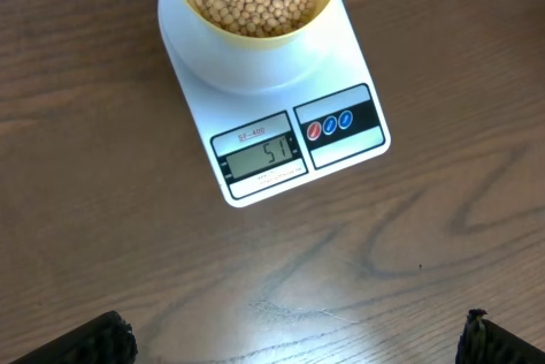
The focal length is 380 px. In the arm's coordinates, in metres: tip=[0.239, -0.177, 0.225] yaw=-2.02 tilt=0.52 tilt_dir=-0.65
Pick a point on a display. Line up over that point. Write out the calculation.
Display: pixel (269, 151)
Spot straight below the gripper: (266, 260)
Error right in the image ~ 0.001 m
Error up in the image ~ 0.092 m
Image right, in the arm's axes = (cos(yaw), sin(yaw)) = (cos(-2.02), sin(-2.02)) = (-0.434, -0.901)
Image up, in the arm's axes = (-sin(yaw), cos(yaw)) = (0.901, -0.434)
Move = error right * image right + error up * image up = 0.001 * (-0.434, -0.901) + 0.092 * (0.901, -0.434) = (0.082, -0.041) m
New position = tip + move = (0.239, -0.177) + (0.082, -0.041) = (0.321, -0.218) m
Length of the move = sqrt(0.082**2 + (-0.041)**2) = 0.092 m
Already lined up (within 0.02 m)? 0.092 >= 0.02, so no
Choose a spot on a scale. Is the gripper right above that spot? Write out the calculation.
Scale: pixel (282, 101)
Spot straight below the gripper: (266, 260)
Error right in the image ~ 0.011 m
Error up in the image ~ 0.132 m
Image right, in the arm's axes = (cos(yaw), sin(yaw)) = (cos(-2.02), sin(-2.02)) = (-0.434, -0.901)
Image up, in the arm's axes = (-sin(yaw), cos(yaw)) = (0.901, -0.434)
Move = error right * image right + error up * image up = 0.011 * (-0.434, -0.901) + 0.132 * (0.901, -0.434) = (0.114, -0.067) m
New position = tip + move = (0.239, -0.177) + (0.114, -0.067) = (0.353, -0.244) m
Length of the move = sqrt(0.114**2 + (-0.067)**2) = 0.132 m
Lined up (within 0.02 m)? 0.132 >= 0.02, so no
